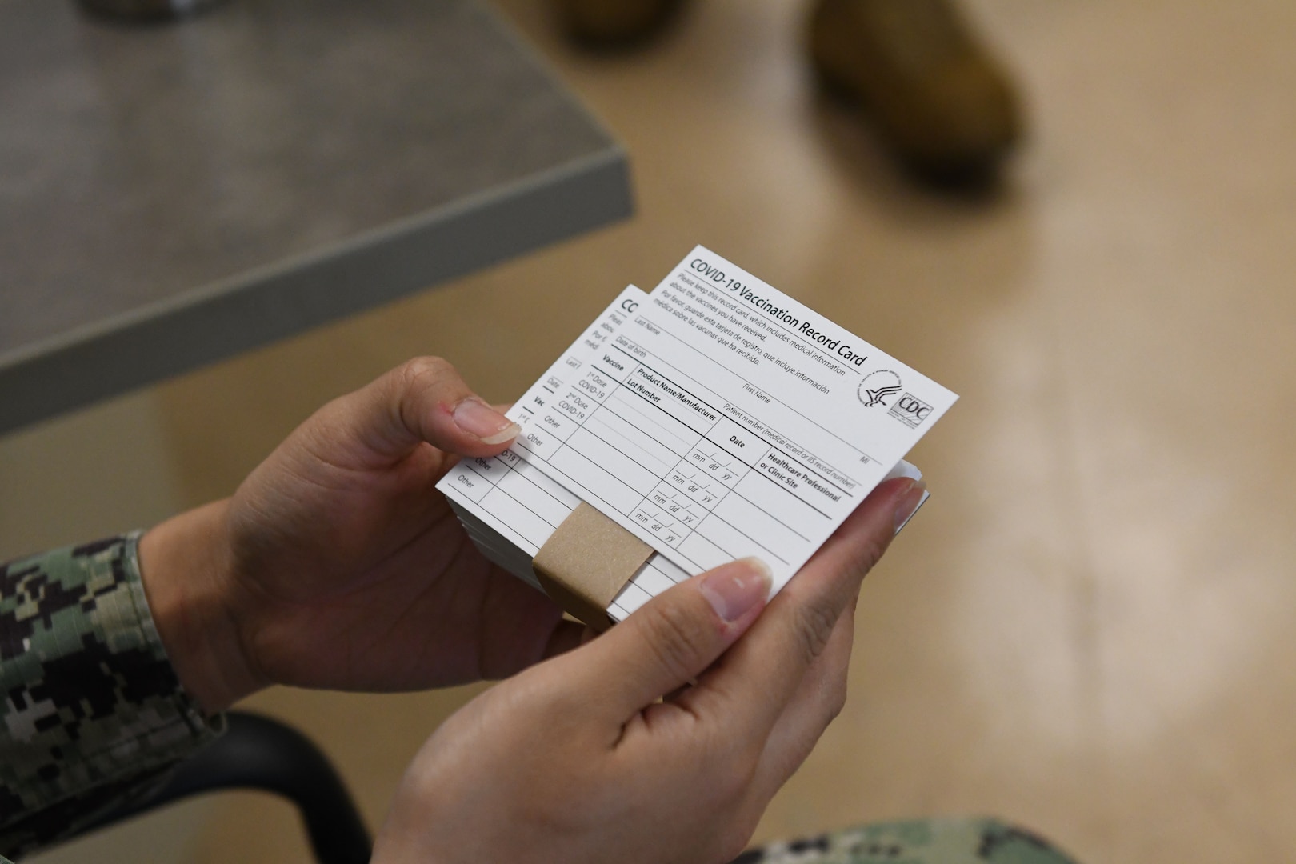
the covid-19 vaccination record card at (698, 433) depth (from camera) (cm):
40.8
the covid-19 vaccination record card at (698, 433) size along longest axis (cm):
11.4
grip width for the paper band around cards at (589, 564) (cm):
2.2
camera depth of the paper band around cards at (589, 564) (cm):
40.0
